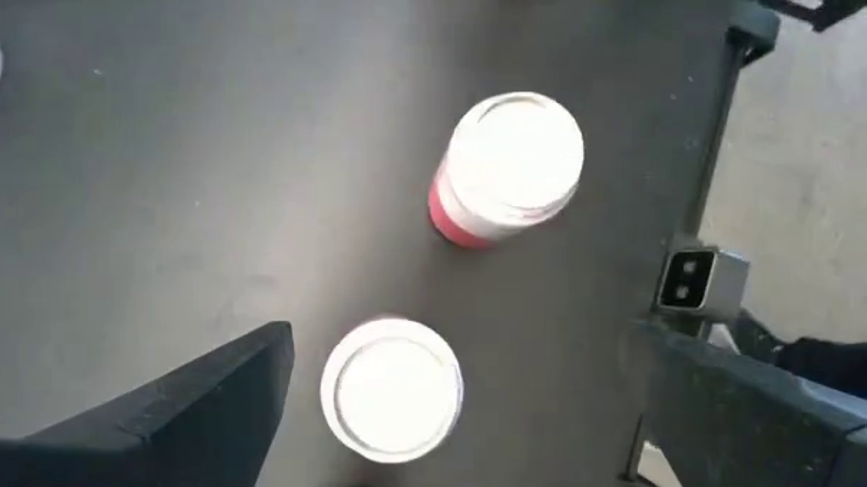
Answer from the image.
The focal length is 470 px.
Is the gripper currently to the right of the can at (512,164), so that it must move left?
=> No
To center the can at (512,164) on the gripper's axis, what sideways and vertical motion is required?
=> Go 3.6 centimeters right and 2.5 centimeters up.
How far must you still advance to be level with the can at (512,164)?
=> Looks like 12.1 centimeters.
